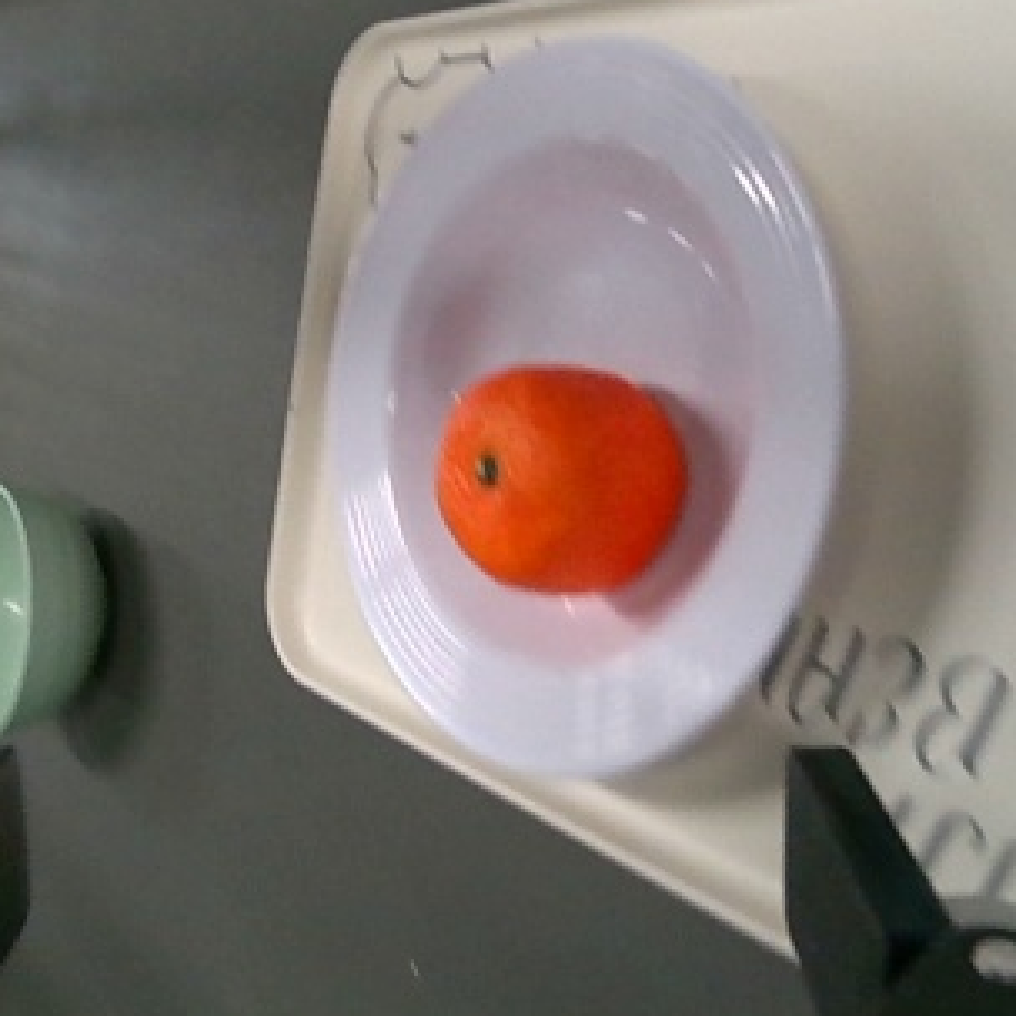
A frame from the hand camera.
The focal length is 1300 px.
### Let me know the depth of the plate.
16.9 inches

### Estimate the orange's real width, not how big it looks in the image.
2.9 inches

### Range to the orange?
14.2 inches

